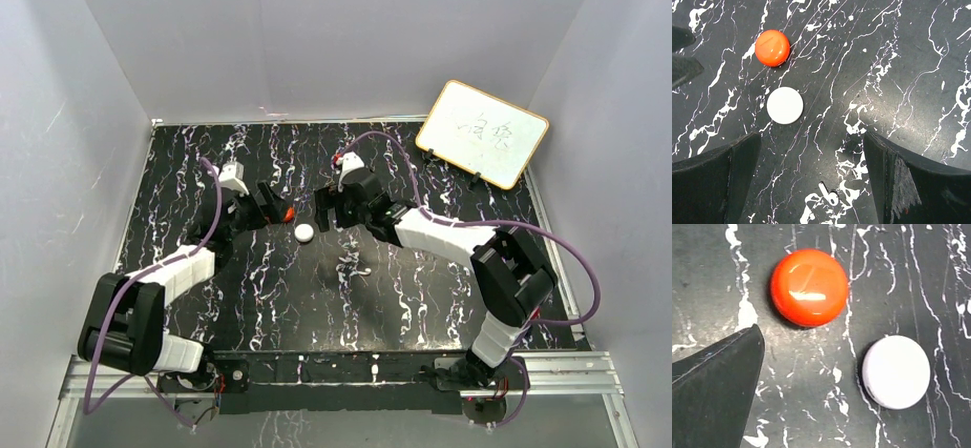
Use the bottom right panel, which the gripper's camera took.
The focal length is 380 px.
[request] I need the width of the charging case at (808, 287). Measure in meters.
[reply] 0.049 meters, roughly.
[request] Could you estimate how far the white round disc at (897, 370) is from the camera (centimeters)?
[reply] 25.4 centimeters or so.
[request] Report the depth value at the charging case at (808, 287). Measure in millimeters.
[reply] It's about 228 millimeters away.
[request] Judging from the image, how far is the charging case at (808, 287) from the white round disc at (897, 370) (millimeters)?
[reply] Around 83 millimeters, point to point.
